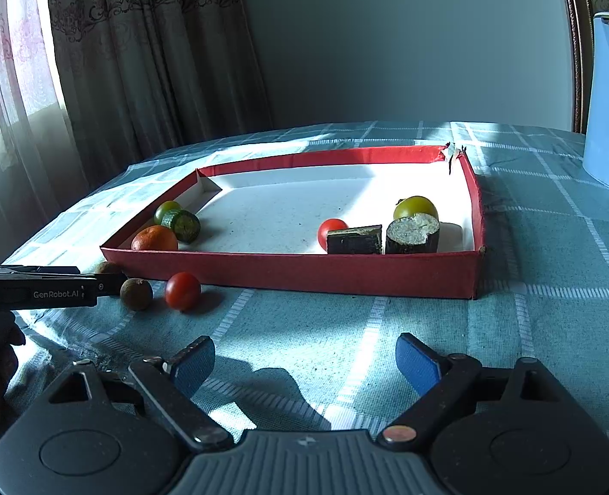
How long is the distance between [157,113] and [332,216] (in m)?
0.940

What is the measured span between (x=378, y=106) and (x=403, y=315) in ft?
3.582

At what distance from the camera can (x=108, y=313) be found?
23.2cm

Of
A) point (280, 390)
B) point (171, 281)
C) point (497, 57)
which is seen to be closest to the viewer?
point (280, 390)

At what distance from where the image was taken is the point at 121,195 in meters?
0.513

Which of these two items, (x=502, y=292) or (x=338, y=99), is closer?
(x=502, y=292)

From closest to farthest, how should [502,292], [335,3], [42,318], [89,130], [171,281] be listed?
[502,292], [171,281], [42,318], [89,130], [335,3]

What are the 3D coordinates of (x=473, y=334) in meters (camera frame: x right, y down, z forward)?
(0.091, 0.046, 0.152)

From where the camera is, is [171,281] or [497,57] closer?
[171,281]

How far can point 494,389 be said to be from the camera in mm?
77

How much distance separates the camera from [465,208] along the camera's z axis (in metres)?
0.247

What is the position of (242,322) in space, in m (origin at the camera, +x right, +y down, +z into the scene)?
(-0.039, 0.047, 0.198)

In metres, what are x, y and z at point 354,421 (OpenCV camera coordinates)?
(0.022, 0.076, 0.125)

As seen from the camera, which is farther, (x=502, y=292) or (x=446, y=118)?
(x=446, y=118)

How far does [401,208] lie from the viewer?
0.740 ft

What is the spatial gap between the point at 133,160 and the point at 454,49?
1.121 metres

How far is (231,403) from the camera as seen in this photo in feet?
0.477

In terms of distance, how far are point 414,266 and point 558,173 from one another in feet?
0.992

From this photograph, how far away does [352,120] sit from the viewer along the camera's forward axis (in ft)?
3.878

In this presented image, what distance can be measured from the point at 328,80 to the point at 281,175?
96.3 centimetres

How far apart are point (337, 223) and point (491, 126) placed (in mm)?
464

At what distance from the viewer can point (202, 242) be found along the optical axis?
0.293 metres

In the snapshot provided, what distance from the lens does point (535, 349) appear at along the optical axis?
13.1 centimetres
